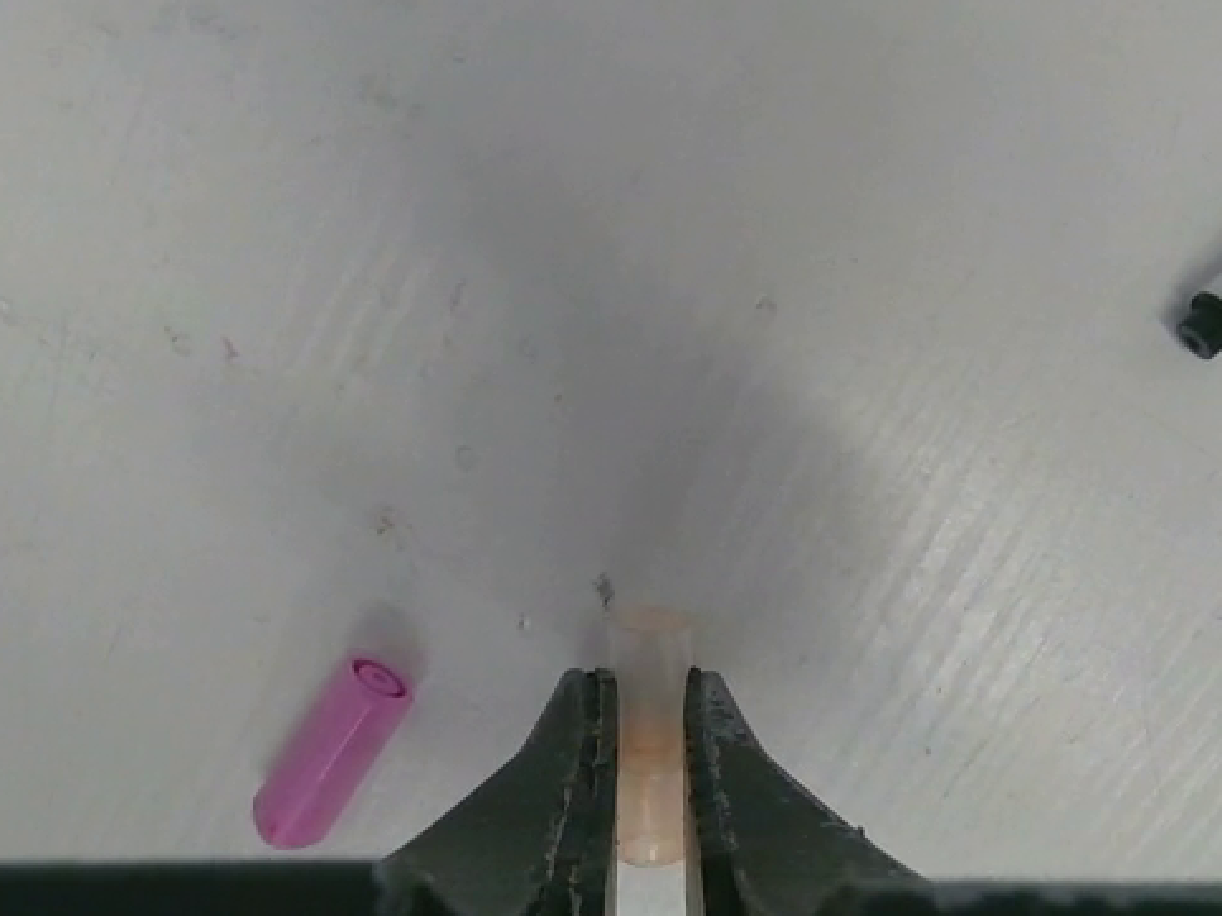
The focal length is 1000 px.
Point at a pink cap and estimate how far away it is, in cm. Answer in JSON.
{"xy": [365, 699], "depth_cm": 14.9}
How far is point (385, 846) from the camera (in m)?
0.162
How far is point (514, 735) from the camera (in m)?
0.158
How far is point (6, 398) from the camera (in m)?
0.145
